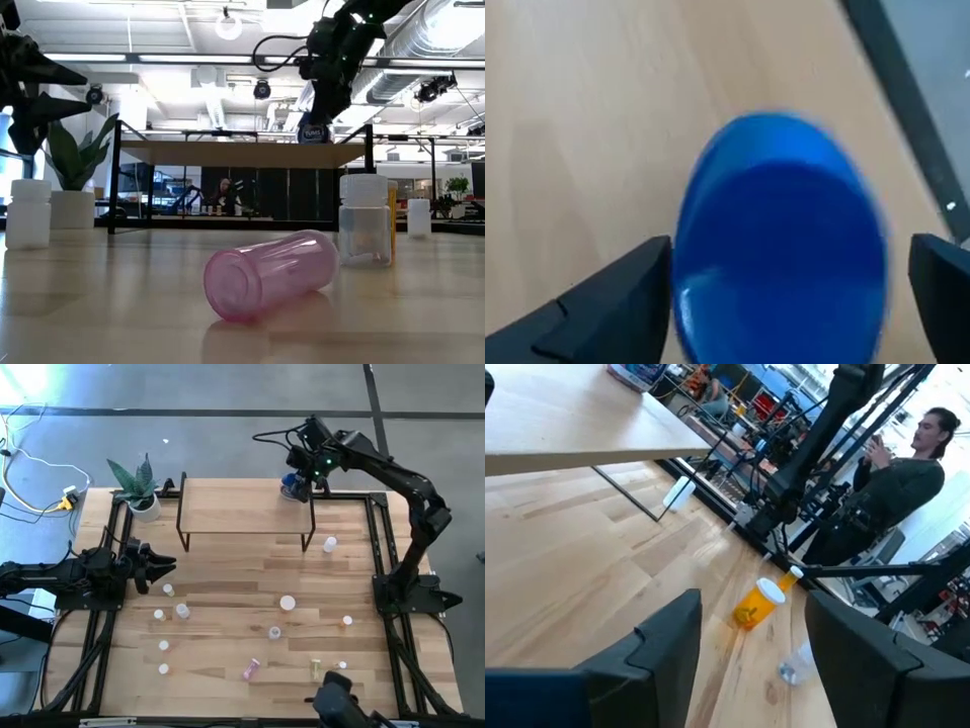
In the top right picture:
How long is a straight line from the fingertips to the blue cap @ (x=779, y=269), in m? The gap is 0.026 meters.
